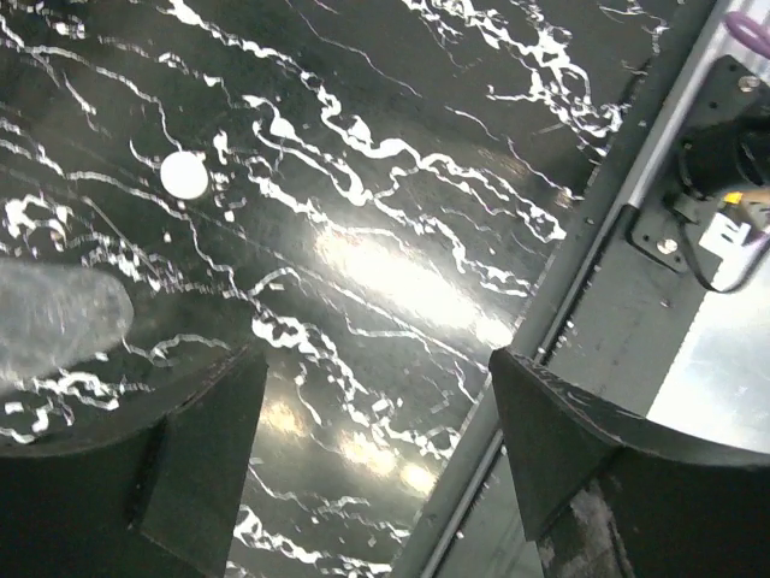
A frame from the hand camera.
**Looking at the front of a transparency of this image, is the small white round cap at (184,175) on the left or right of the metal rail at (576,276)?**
left

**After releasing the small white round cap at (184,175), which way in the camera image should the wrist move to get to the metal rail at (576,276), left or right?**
right

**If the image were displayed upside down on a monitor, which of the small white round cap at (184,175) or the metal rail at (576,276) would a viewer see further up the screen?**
the metal rail

